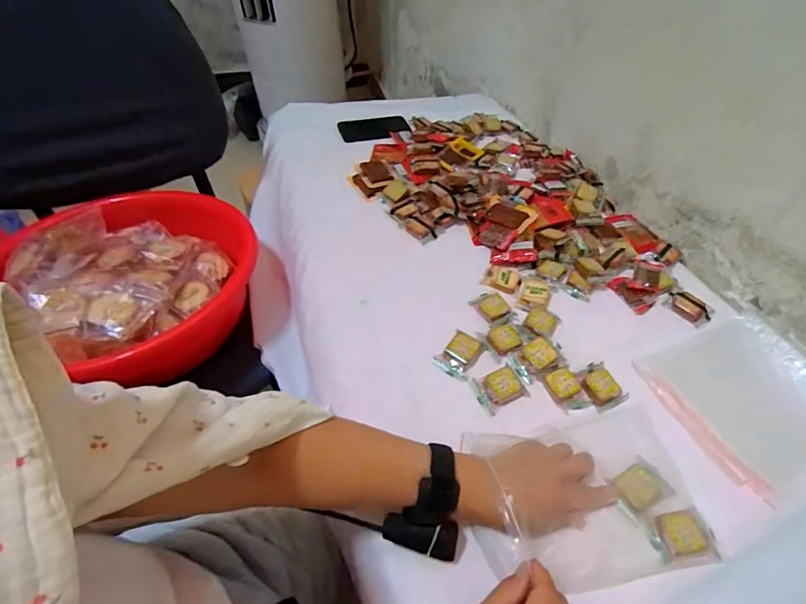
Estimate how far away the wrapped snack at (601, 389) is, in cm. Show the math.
Edge pixels: (587, 366), (616, 406)
Actual size parallel to the image plane ≈ 6.2 cm
Apparent size = √((616 - 587)² + (406 - 366)²) = 49 px
Focal length ≈ 430 px
Depth = focal length · actual size / apparent size = 430 · 6.2 / 49 = 54.4 cm
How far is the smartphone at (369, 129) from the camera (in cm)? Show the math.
Edge pixels: (338, 132), (409, 124)
Actual size parallel to the image plane ≈ 16.0 cm
Apparent size = √((409 - 338)² + (132 - 124)²) = 71 px
Depth = focal length · actual size / apparent size = 430 · 16.0 / 71 = 96.9 cm
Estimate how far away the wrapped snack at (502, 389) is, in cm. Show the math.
Edge pixels: (477, 400), (519, 375)
Actual size parallel to the image plane ≈ 6.0 cm
Apparent size = √((519 - 477)² + (400 - 375)²) = 49 px
Depth = focal length · actual size / apparent size = 430 · 6.0 / 49 = 52.7 cm
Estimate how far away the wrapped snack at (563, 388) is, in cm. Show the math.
Edge pixels: (554, 369), (576, 410)
Actual size parallel to the image plane ≈ 5.8 cm
Apparent size = √((576 - 554)² + (410 - 369)²) = 47 px
Depth = focal length · actual size / apparent size = 430 · 5.8 / 47 = 53.1 cm
